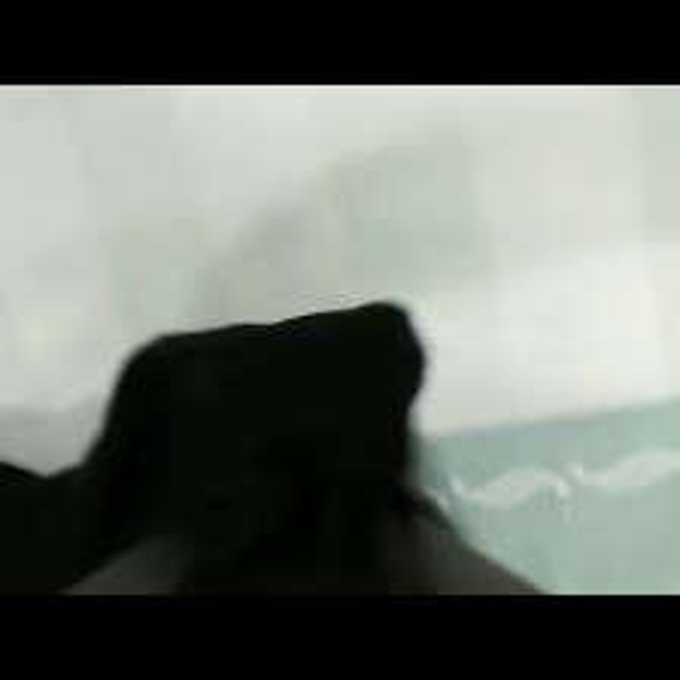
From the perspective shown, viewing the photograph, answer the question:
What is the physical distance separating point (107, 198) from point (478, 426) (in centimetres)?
14.7

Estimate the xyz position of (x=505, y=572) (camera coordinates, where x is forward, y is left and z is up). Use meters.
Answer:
(0.143, -0.043, -0.040)

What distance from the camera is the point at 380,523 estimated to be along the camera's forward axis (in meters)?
0.186

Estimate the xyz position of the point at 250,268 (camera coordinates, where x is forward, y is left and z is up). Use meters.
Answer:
(0.233, 0.015, 0.037)

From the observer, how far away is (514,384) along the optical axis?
219 mm

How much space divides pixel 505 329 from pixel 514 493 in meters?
0.054

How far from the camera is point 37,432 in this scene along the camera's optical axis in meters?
0.270

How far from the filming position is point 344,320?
0.711ft

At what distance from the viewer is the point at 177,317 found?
0.801ft

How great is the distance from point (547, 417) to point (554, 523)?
0.116 ft

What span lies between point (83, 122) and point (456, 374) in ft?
0.498

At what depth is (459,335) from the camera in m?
0.220

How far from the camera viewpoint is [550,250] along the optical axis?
20.8 cm

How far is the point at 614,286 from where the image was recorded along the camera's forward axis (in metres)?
0.205

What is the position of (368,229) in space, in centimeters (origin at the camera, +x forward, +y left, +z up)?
(22.0, -2.3, 4.7)

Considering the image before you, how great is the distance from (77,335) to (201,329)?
0.050 meters

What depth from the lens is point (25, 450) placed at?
274 mm

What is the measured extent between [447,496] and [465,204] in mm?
94
